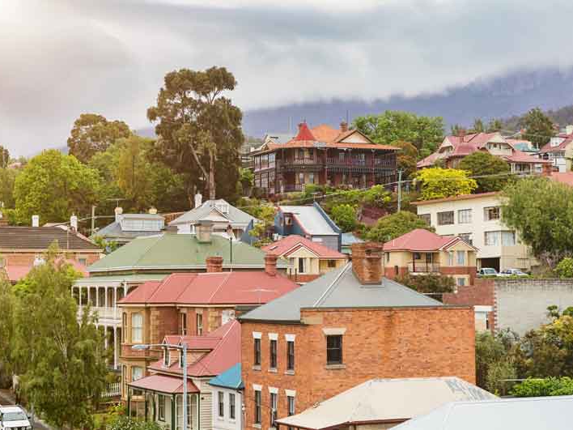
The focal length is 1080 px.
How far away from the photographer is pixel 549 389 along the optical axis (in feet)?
198

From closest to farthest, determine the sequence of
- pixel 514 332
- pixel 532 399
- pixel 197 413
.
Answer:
1. pixel 532 399
2. pixel 197 413
3. pixel 514 332

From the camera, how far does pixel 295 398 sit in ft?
159

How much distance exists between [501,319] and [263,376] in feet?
74.2

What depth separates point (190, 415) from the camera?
55.5 m

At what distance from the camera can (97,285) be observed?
76086mm

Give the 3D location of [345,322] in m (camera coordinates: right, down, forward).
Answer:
(2.63, 4.76, 47.82)

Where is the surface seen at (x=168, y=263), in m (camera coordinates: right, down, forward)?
(-8.04, 3.32, 73.72)

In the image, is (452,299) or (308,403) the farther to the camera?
(452,299)

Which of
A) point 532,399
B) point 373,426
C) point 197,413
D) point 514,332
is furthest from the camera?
point 514,332

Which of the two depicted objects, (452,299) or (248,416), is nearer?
(248,416)

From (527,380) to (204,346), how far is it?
723 inches

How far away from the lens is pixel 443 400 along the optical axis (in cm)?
4747

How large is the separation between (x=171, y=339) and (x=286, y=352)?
10.6 meters

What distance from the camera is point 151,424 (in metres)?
55.9

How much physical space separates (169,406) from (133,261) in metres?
19.3

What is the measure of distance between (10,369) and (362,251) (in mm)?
32070

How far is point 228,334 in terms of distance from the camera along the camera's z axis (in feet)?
189

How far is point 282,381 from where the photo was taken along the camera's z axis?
162ft

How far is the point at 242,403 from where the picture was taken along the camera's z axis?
173 ft

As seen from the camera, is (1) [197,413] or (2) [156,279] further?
(2) [156,279]

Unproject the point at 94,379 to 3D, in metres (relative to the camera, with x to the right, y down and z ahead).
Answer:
(-10.58, 9.04, 59.37)

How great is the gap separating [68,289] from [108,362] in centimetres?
1736
